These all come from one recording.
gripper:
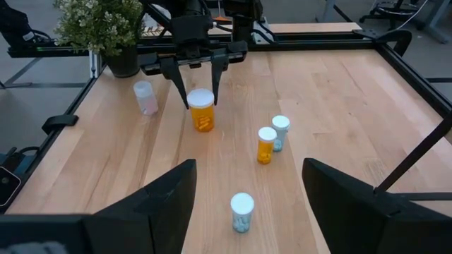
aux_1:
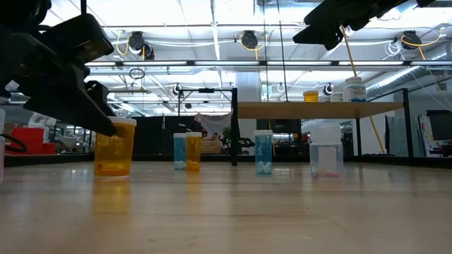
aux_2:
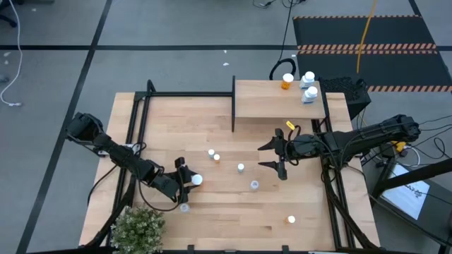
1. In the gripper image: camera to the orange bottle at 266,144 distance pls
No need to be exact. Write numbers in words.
thirty-three centimetres
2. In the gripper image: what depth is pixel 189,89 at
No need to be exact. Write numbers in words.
fifty-one centimetres
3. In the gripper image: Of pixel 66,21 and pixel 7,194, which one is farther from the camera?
pixel 66,21
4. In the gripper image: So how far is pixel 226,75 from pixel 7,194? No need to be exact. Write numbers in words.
forty-four centimetres
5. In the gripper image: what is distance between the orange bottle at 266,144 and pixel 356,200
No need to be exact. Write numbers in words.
twenty-six centimetres
